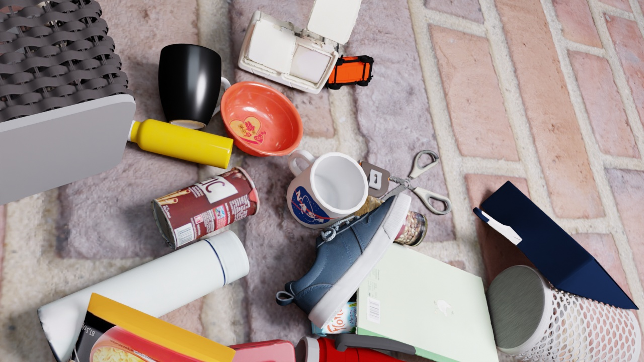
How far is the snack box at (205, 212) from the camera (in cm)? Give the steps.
Edge pixels: (157, 227), (255, 187)
Physical size ≈ 13.8 cm
Size in pixels = √((255 - 157)² + (227 - 187)²) = 106 px
Focal length ≈ 460 px
Distance from the camera = focal length × physical size / size in pixels = 460 × 13.8 / 106 = 59.9 cm
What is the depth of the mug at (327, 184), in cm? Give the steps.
Edge pixels: (287, 188), (368, 188)
Physical size ≈ 11.9 cm
Size in pixels = 368 - 287 = 81 px
Distance from the camera = focal length × physical size / size in pixels = 460 × 11.9 / 81 = 67.6 cm
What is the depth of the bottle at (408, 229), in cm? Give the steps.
Edge pixels: (355, 212), (424, 236)
Physical size ≈ 11.7 cm
Size in pixels = √((424 - 355)² + (236 - 212)²) = 73 px
Distance from the camera = focal length × physical size / size in pixels = 460 × 11.7 / 73 = 73.7 cm
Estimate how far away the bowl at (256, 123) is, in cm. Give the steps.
Edge pixels: (221, 118), (301, 118)
Physical size ≈ 11.8 cm
Size in pixels = 301 - 221 = 80 px
Distance from the camera = focal length × physical size / size in pixels = 460 × 11.8 / 80 = 67.8 cm
